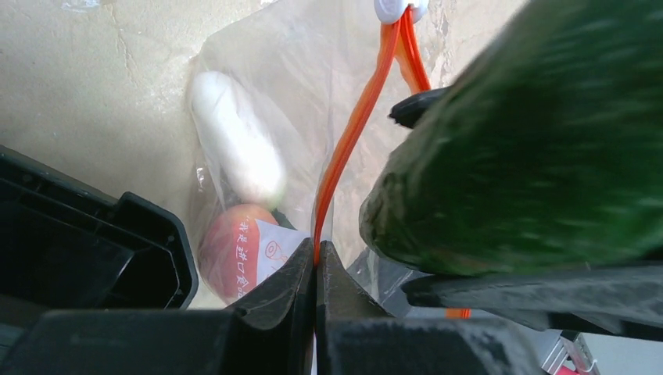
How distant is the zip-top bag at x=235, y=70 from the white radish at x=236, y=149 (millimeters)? 85
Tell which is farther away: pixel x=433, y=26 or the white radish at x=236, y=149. pixel x=433, y=26
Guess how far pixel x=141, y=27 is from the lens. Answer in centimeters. 27.4
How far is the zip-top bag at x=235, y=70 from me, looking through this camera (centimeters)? 31.5
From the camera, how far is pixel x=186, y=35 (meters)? 0.291
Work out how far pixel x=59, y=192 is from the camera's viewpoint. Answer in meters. 0.183
